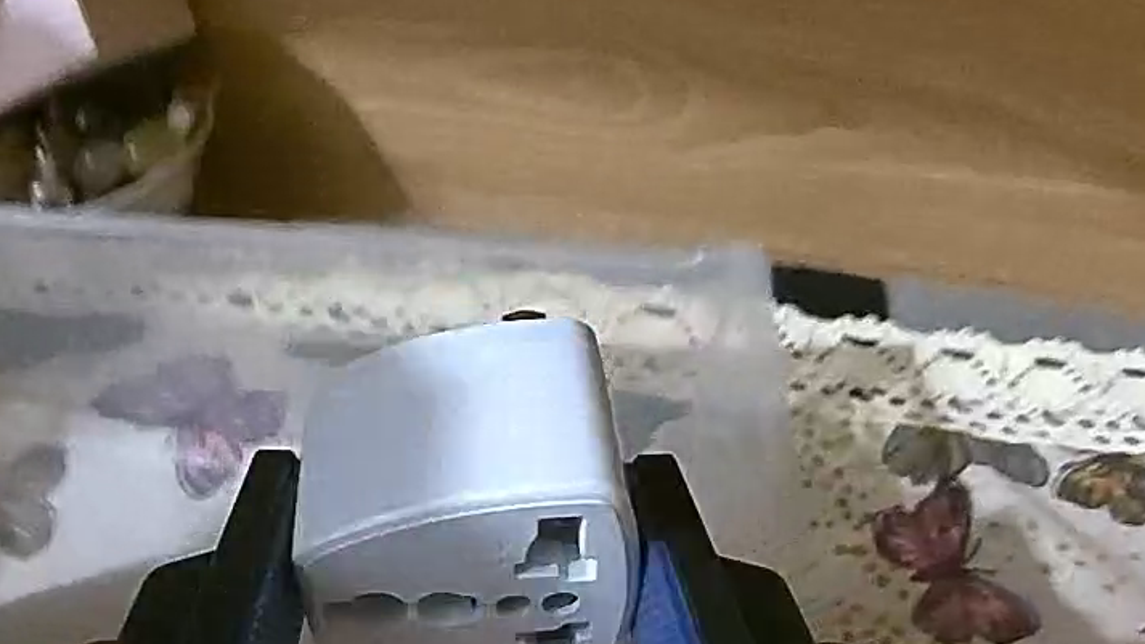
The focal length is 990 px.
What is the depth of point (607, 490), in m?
0.098
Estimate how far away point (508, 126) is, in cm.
35.3
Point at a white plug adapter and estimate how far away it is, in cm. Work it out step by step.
Position in the image: (461, 495)
Opposite edges: (295, 545), (625, 485)
Size in pixels = sqrt((625 - 295)^2 + (545 - 485)^2) = 335 px
Physical size ≈ 3.5 cm
Distance = focal length * physical size / size in pixels = 990 * 3.5 / 335 = 10.3 cm
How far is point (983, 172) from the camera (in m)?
0.319
